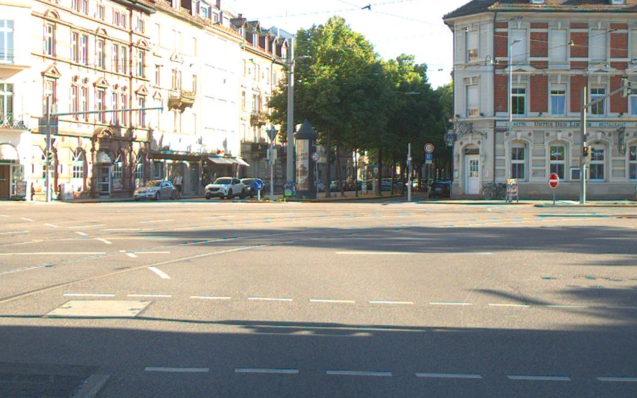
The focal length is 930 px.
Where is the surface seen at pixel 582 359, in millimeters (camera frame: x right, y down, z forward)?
(2180, 1263, 7787)

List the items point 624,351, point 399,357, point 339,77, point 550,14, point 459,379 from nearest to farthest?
point 459,379 < point 399,357 < point 624,351 < point 550,14 < point 339,77

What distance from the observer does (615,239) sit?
20511 millimetres

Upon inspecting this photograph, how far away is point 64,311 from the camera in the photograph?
935cm

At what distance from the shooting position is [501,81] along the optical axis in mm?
58006

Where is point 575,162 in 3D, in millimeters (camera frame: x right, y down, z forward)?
(15944, -2205, 58257)

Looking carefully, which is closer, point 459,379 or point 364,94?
point 459,379

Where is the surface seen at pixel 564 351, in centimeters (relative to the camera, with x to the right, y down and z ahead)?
(211, 125, 807)

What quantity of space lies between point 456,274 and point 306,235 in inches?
287

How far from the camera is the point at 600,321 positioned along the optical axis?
9.80 metres

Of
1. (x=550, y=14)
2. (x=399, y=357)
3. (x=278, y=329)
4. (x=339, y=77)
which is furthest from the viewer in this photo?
(x=339, y=77)

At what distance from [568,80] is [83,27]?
33.4m

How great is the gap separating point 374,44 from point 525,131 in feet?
57.1

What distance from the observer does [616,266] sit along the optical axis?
1518 cm

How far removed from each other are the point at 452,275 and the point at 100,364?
25.0 feet

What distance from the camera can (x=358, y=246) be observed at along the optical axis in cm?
1789

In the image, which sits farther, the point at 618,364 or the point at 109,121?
the point at 109,121

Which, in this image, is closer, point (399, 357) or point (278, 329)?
point (399, 357)

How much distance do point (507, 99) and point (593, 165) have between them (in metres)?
6.97

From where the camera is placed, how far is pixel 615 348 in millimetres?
8359

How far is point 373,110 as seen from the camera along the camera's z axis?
229 feet

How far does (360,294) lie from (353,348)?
3.33 metres

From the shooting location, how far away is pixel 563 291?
40.3 feet
